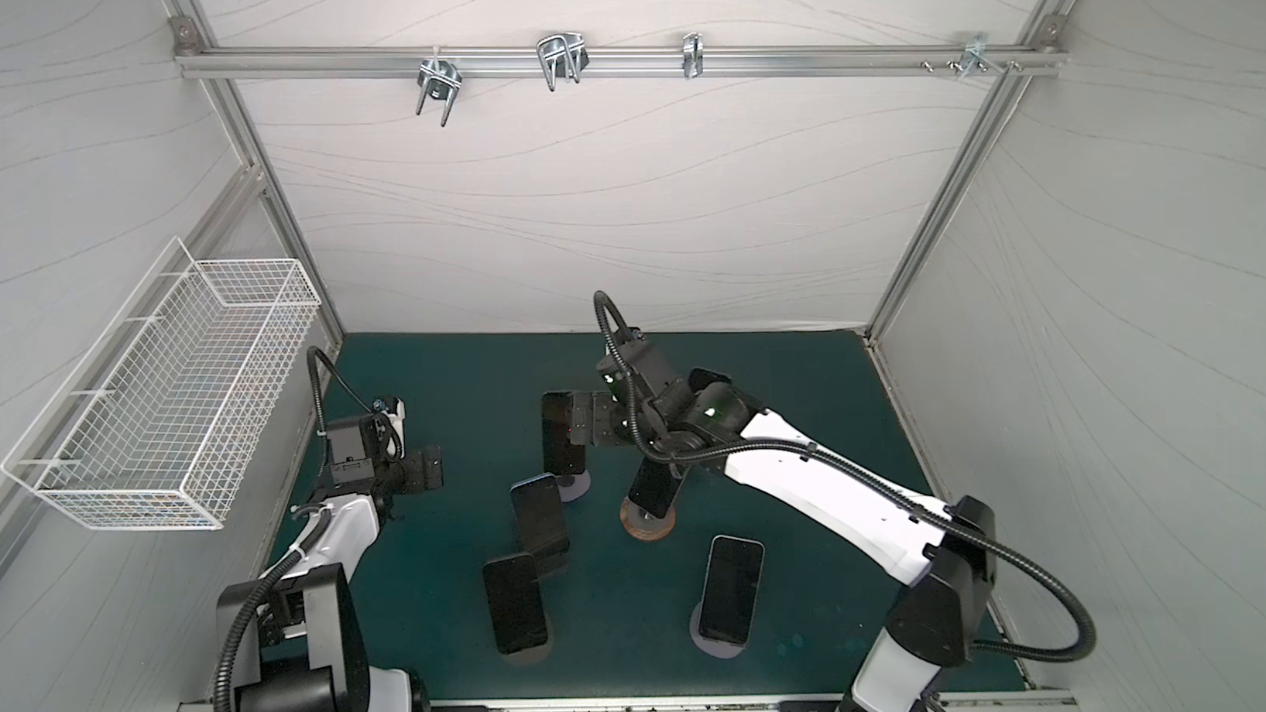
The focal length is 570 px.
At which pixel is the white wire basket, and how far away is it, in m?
(169, 413), 0.704 m
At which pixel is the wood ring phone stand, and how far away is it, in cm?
(641, 525), 95.0 cm
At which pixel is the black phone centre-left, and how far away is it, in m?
(538, 509), 0.822 m
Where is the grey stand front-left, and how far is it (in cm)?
(526, 658), 80.7 cm
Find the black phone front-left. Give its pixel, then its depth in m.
(517, 606), 0.776 m
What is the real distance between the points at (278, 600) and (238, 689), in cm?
6.6
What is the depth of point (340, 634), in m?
0.44
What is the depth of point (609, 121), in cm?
91.6
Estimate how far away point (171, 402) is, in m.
0.71
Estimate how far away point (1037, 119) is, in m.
0.86
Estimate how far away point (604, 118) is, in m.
0.92
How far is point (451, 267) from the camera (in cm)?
113.8
